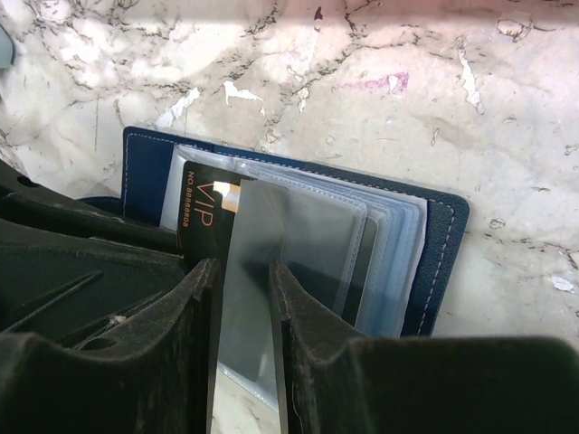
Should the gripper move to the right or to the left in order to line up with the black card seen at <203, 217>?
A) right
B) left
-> B
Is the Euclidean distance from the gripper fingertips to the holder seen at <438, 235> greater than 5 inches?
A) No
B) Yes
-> A
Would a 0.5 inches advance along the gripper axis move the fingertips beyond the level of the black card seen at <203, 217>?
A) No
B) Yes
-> A
